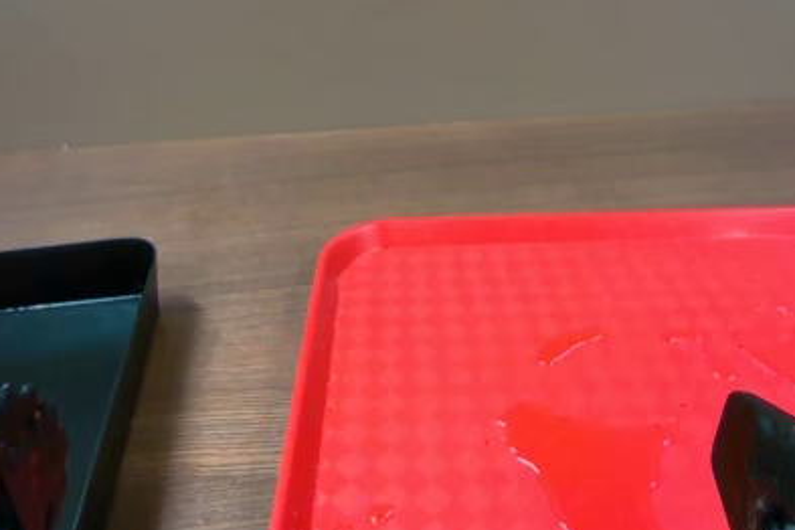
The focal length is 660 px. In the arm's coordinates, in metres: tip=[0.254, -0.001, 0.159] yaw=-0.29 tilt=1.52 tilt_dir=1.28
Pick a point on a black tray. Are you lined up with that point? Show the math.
Black tray: at (31, 316)
Spot straight below the gripper: below the image
Gap right in the image ≈ -0.221 m
Gap up in the image ≈ 0.242 m
Image right, in the arm's axes = (cos(yaw), sin(yaw)) = (cos(-0.29), sin(-0.29)) = (0.958, -0.286)
Image up, in the arm's axes = (-sin(yaw), cos(yaw)) = (0.286, 0.958)
Move = gap right · image right + gap up · image up = -0.221 · (0.958, -0.286) + 0.242 · (0.286, 0.958) = (-0.143, 0.295) m
Goal = tip + move = (0.254, -0.001) + (-0.143, 0.295) = (0.111, 0.294) m
Distance to move = √((-0.143)² + 0.295²) = 0.328 m
Lined up (within 0.02 m)? 0.328 ≥ 0.02, so no
